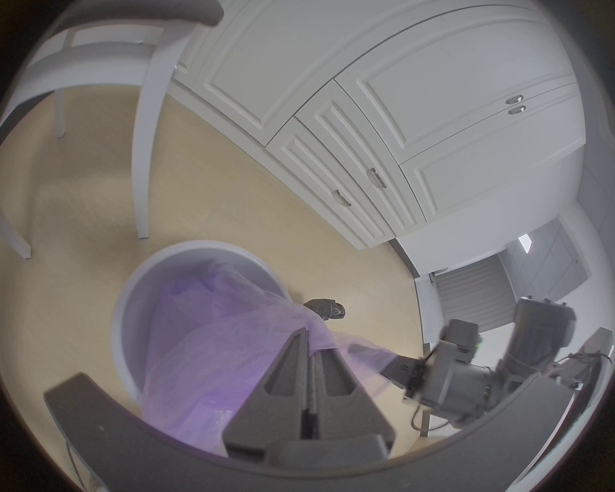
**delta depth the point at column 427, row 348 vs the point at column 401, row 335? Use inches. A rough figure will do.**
Approx. 13 inches

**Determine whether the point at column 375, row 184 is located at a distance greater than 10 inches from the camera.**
Yes

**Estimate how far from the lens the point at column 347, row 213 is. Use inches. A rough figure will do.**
Approx. 32 inches

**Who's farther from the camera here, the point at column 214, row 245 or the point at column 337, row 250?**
The point at column 337, row 250

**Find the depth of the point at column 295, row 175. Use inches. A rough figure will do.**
Approx. 28 inches

